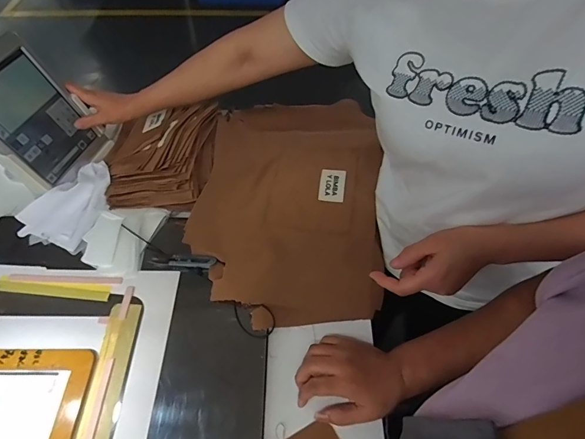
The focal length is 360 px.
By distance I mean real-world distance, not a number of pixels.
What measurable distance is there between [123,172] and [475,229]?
52.8 cm

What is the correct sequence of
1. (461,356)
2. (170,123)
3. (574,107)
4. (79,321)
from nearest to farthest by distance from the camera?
(574,107) < (461,356) < (79,321) < (170,123)

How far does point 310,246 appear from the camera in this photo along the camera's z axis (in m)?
0.56

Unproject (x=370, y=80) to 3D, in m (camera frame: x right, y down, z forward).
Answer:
(0.086, -0.153, 0.395)

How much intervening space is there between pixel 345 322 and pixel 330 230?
0.14 metres

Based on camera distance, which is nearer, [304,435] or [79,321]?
[304,435]

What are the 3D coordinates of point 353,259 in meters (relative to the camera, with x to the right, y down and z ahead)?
(0.096, 0.063, 0.559)

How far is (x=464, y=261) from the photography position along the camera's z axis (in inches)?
15.19

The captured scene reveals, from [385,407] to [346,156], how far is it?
38.8 centimetres

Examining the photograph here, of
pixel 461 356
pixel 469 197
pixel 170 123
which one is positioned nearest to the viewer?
pixel 469 197

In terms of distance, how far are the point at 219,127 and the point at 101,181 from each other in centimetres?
22.2

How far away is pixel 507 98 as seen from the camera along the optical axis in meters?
0.30

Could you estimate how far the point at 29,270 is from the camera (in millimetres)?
540

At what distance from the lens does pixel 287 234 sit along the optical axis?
22.37 inches

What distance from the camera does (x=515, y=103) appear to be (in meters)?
0.30

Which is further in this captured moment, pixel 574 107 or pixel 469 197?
pixel 469 197

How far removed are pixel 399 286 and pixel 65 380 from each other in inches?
17.04

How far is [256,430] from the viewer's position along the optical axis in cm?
43.8

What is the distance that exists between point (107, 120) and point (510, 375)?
2.160 ft

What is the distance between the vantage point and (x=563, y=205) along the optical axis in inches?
14.00

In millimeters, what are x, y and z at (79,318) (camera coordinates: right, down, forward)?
(-296, 138, 499)

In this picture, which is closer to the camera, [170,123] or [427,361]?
[427,361]

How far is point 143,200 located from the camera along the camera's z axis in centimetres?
58.9
